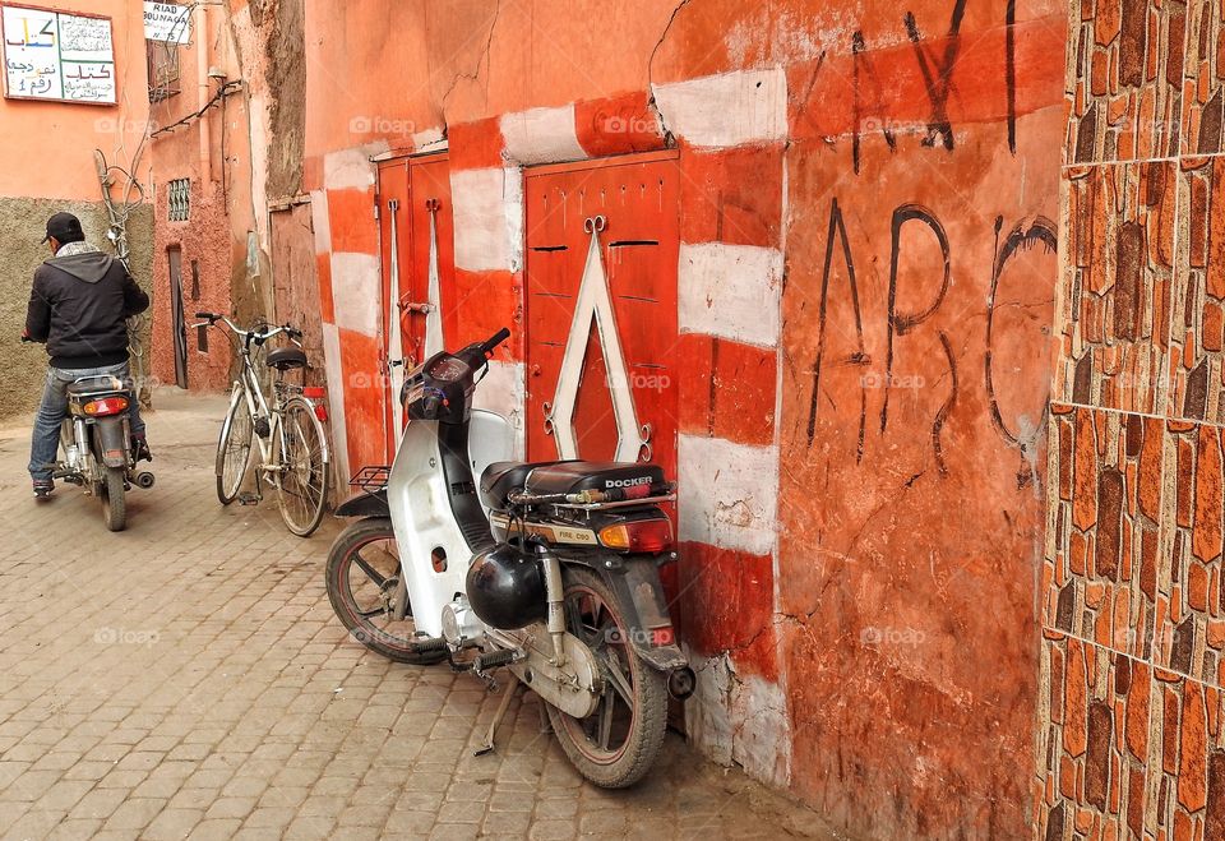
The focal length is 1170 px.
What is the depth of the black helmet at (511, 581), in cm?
404.3
